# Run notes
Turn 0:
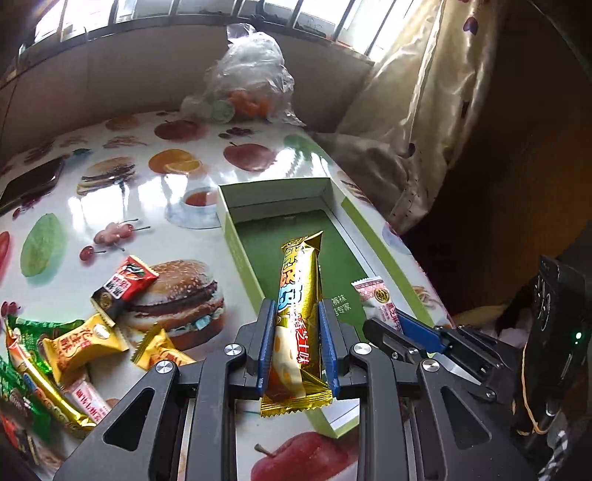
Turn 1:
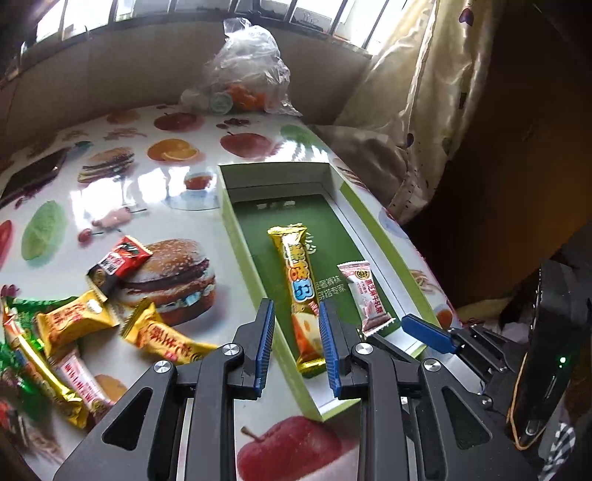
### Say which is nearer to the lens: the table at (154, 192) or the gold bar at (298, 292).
the gold bar

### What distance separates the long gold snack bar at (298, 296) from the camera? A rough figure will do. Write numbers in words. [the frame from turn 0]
one hundred twenty-one millimetres

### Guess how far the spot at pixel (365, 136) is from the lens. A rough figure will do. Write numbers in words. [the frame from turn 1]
five hundred fifty-four millimetres

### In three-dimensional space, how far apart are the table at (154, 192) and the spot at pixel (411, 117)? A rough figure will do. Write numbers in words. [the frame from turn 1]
five hundred ninety-five millimetres

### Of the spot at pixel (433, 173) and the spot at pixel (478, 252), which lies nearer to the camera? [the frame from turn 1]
the spot at pixel (433, 173)

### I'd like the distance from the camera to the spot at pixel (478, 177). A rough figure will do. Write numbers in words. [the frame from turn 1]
five hundred forty-nine millimetres

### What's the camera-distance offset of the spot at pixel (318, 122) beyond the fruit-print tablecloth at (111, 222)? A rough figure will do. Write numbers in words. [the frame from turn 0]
four hundred twenty-six millimetres

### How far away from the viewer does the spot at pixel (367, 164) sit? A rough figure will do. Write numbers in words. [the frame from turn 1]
five hundred seventy-two millimetres

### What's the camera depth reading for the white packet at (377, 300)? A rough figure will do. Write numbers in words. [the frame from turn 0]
one hundred sixty-four millimetres

